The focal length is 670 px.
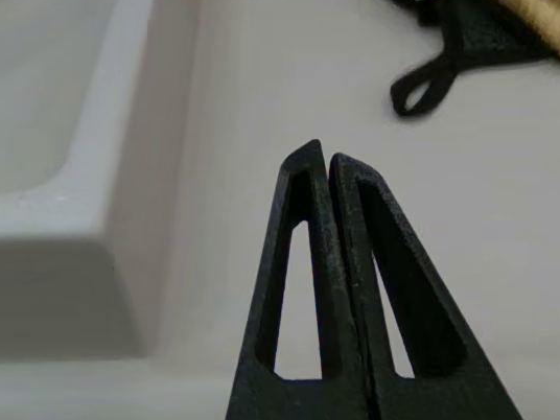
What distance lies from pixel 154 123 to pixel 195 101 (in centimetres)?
6.6

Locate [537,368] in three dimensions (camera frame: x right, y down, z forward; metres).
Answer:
(0.079, 0.048, 0.205)

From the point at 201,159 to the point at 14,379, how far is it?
0.117m

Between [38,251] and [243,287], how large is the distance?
0.076 meters

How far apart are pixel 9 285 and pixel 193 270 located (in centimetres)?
6.9

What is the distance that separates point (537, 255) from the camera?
24.3cm

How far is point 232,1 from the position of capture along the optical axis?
371 millimetres

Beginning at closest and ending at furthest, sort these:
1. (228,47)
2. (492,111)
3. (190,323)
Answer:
(190,323)
(492,111)
(228,47)

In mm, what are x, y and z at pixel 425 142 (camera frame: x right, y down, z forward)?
(62, -29, 285)

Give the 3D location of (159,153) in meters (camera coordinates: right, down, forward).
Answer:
(-0.045, -0.021, 0.251)

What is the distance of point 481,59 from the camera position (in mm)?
315

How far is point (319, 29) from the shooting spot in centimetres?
34.8

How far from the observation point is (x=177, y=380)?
0.204 meters

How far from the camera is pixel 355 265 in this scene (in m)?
0.098

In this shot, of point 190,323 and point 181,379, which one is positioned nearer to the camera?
point 181,379

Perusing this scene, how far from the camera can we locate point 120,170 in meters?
0.205

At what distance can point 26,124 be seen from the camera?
13.12 inches

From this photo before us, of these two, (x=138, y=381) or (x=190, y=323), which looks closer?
(x=138, y=381)

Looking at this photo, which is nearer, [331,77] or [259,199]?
[259,199]

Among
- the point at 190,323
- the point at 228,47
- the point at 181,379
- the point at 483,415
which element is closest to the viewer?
the point at 483,415

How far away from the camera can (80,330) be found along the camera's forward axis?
20.6 centimetres

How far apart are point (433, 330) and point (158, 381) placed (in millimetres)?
131

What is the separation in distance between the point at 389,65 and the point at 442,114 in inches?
1.68
